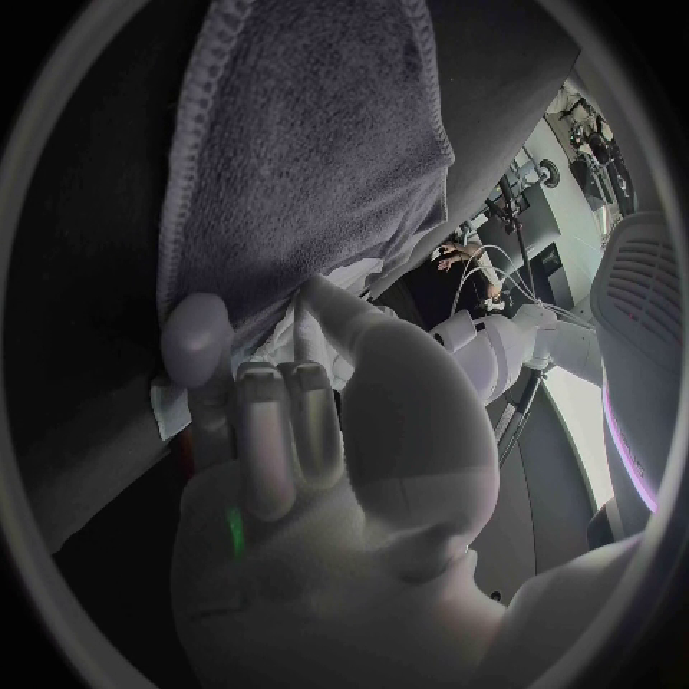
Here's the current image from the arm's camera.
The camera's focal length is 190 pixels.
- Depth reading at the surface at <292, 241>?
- 0.075 meters
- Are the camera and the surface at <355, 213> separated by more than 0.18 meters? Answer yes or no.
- no
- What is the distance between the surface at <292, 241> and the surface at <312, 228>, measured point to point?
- 0.010 meters
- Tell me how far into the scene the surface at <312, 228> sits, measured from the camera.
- 0.077 meters
